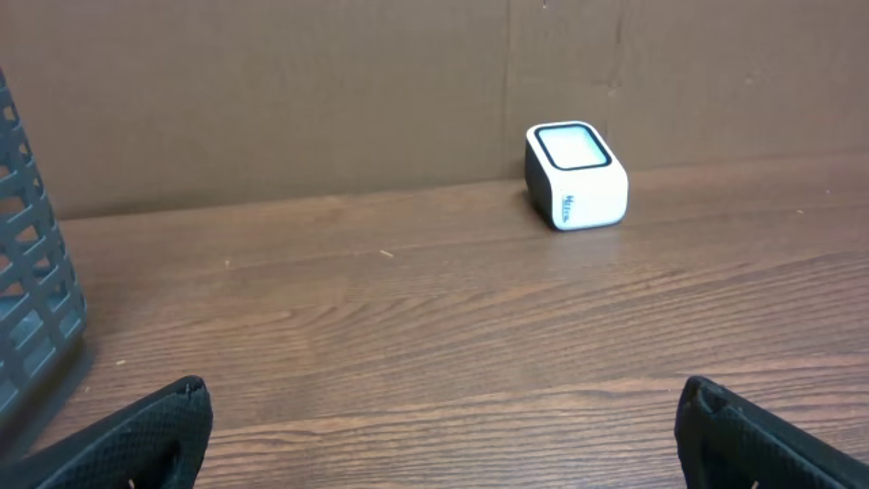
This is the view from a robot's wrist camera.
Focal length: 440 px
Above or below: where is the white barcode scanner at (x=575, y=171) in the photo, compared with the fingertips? above
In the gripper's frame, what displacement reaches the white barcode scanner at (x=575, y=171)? right 5.9 inches / down 2.6 inches / forward 15.6 inches
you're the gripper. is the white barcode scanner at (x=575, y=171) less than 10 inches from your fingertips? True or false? false
